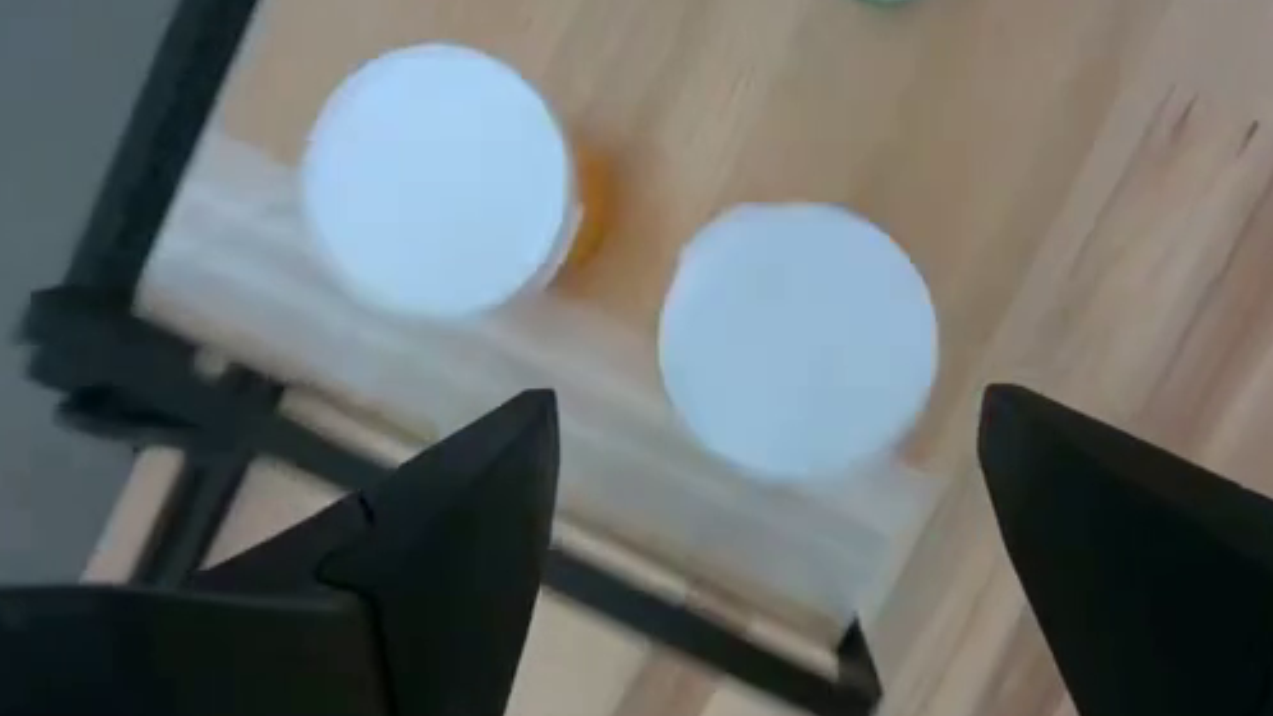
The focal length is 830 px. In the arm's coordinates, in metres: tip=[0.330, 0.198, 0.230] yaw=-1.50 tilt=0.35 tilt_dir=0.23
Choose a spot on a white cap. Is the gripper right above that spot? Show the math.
White cap: pixel (796, 341)
Going straight down, the gripper lands at: (769, 419)
Error right in the image ~ 0.004 m
Error up in the image ~ 0.011 m
Image right, in the arm's axes = (cos(yaw), sin(yaw)) = (cos(-1.50), sin(-1.50)) = (0.071, -0.997)
Image up, in the arm's axes = (-sin(yaw), cos(yaw)) = (0.997, 0.071)
Move = error right * image right + error up * image up = 0.004 * (0.071, -0.997) + 0.011 * (0.997, 0.071) = (0.011, -0.003) m
Target = tip + move = (0.330, 0.198) + (0.011, -0.003) = (0.341, 0.195) m
Distance to move = sqrt(0.011**2 + (-0.003)**2) = 0.011 m
Lined up (within 0.02 m)? 0.011 < 0.02, so yes
